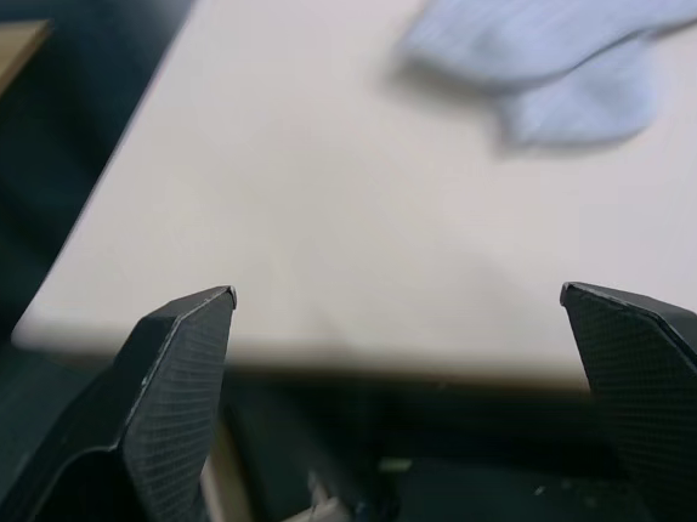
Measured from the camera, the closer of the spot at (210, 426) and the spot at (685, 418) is the spot at (685, 418).
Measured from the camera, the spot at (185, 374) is 7.4 cm away.
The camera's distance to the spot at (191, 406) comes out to 7.6 cm.
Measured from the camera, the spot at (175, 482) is 6.8 cm away.
